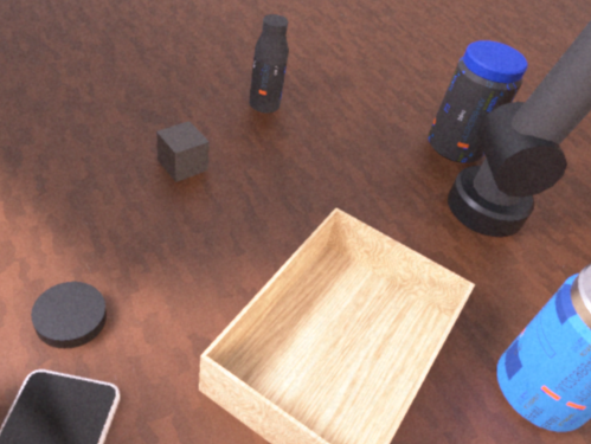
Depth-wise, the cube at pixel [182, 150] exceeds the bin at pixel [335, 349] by 9.3cm.
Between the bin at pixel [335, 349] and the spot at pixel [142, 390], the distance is 16.8cm.
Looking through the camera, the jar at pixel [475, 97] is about 63.2cm away.
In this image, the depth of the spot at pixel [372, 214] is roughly 61.2cm.
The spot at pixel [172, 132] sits 59.2cm from the camera.
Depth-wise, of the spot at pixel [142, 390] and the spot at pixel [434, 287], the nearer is the spot at pixel [142, 390].
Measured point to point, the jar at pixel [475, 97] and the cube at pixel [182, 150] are 33.7cm apart.
